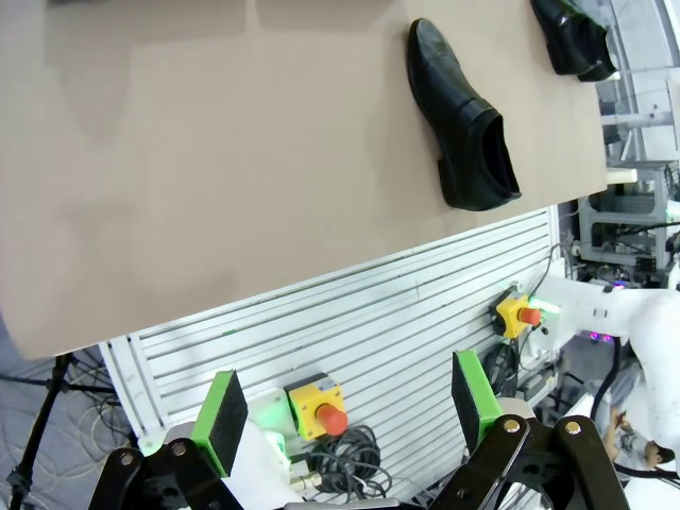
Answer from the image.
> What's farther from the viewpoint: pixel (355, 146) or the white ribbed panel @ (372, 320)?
white ribbed panel @ (372, 320)
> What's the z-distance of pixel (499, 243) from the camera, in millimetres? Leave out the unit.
810
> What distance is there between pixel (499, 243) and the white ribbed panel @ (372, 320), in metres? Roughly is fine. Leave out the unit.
0.36
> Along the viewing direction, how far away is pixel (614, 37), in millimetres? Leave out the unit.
3027
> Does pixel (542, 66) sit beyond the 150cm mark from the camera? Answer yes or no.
no
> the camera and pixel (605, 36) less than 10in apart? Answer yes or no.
no
